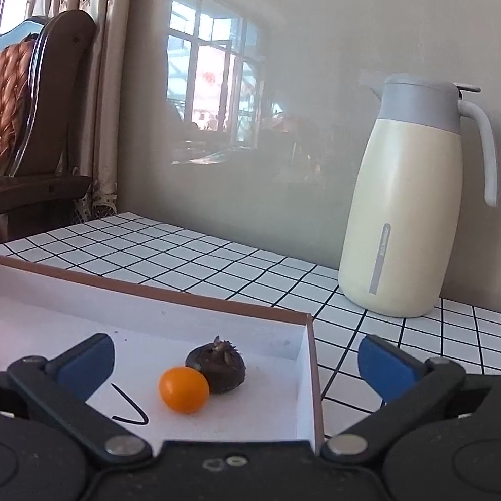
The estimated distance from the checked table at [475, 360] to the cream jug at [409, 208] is 180 mm.
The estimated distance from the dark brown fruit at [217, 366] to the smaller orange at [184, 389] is 34 mm.
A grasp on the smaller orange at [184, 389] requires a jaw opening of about 35 mm.
